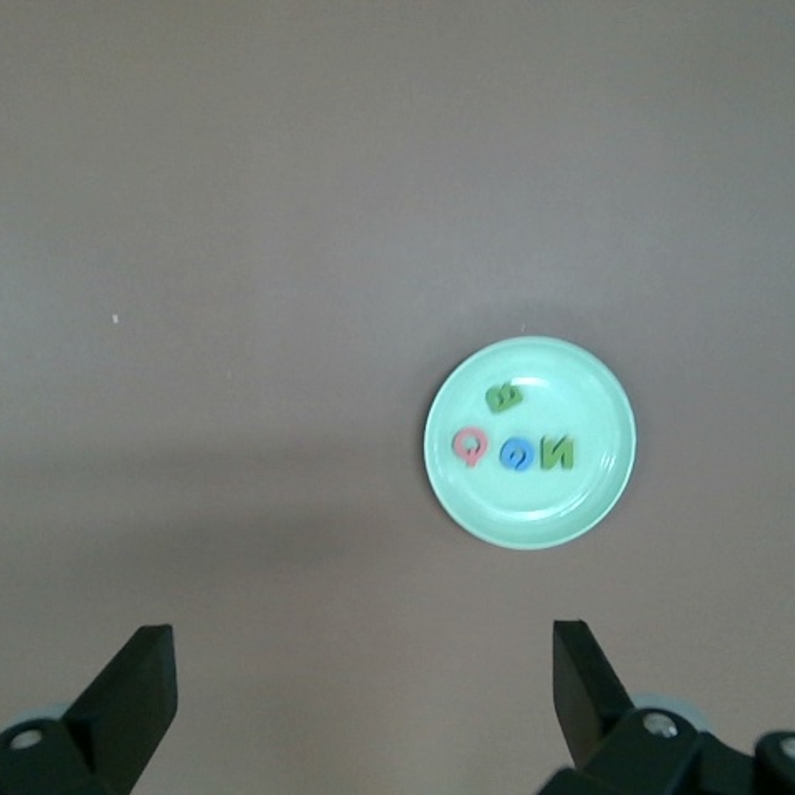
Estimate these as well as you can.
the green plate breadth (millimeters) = 200
